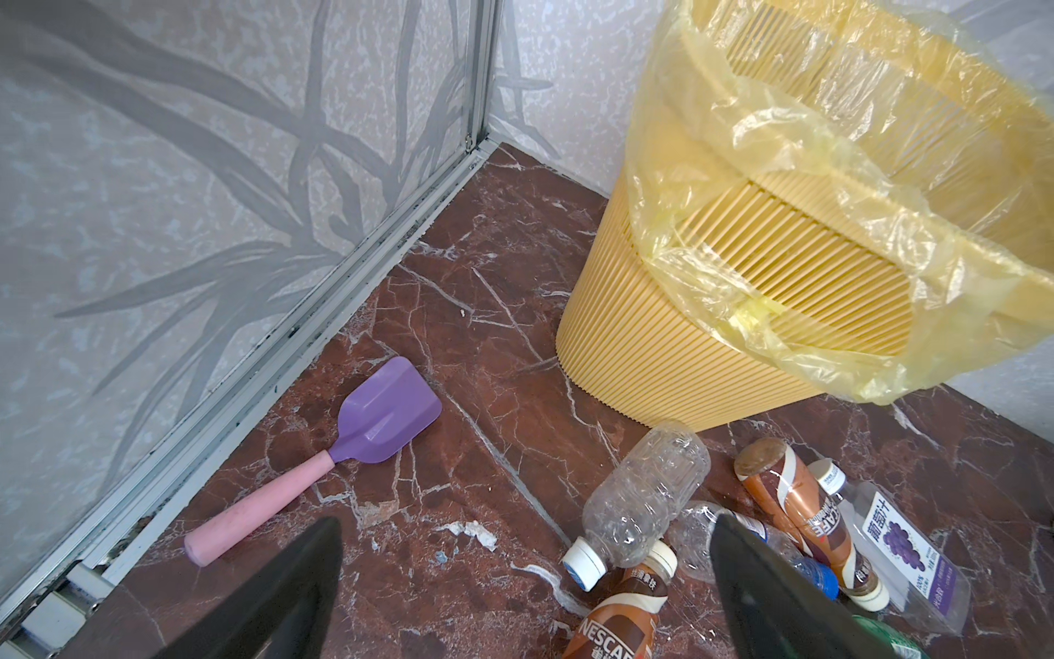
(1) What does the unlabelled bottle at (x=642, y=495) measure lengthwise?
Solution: My estimate is 16.3 centimetres.
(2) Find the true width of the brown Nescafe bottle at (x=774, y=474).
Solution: Roughly 4.7 centimetres.
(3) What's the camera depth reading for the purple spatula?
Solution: It's roughly 34.4 centimetres from the lens.
